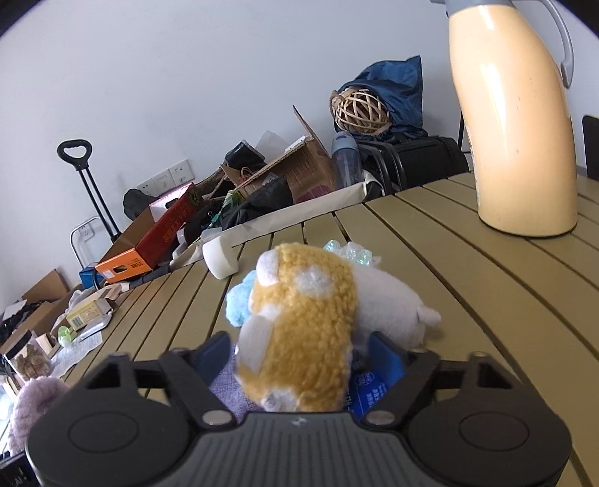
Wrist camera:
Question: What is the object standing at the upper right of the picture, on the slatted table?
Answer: It is a tall cream-colored jug with a grey handle.

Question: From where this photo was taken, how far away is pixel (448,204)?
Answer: 36.6 centimeters.

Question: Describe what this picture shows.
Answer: A gripper is positioned around plush toys on a slatted table, with a tall cream-colored jug to the right and boxes, bags and other clutter along the wall behind.

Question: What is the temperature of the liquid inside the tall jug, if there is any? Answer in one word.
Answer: Unknown

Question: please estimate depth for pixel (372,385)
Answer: 12.9 centimeters.

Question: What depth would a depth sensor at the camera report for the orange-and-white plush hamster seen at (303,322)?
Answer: 11.0 centimeters.

